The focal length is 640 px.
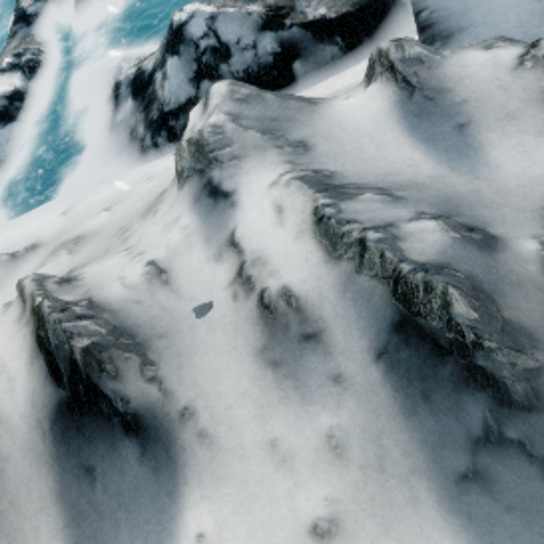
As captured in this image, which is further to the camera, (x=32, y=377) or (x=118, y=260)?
(x=118, y=260)

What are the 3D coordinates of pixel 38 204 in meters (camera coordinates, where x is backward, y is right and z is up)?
(-5.93, -2.30, 0.66)

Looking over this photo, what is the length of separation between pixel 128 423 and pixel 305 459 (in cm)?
79

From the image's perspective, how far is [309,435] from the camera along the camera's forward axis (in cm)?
232

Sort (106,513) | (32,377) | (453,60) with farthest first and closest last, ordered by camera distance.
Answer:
(453,60), (32,377), (106,513)

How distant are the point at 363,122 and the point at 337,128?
12 centimetres

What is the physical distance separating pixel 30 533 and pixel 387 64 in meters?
2.64

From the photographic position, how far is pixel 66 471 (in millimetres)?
2660

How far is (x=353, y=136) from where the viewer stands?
10.2 ft

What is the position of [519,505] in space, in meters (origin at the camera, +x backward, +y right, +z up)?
(-2.02, 0.69, -0.69)

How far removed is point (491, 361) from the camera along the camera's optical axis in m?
2.13

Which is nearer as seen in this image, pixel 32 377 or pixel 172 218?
pixel 32 377

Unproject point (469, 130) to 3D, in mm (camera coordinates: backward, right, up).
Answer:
(-2955, 784, 584)

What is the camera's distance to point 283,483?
2.29 m

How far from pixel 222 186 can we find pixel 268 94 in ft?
2.14

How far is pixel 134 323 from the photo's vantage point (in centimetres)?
280

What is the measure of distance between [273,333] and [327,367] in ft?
0.89

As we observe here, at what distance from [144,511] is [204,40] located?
3333mm

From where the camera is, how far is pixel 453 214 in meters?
2.56

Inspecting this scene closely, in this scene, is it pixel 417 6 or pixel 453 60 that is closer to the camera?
pixel 453 60

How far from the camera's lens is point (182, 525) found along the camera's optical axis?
2.37 meters

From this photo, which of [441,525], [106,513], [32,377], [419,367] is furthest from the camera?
[32,377]

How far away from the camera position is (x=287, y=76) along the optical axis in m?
4.52
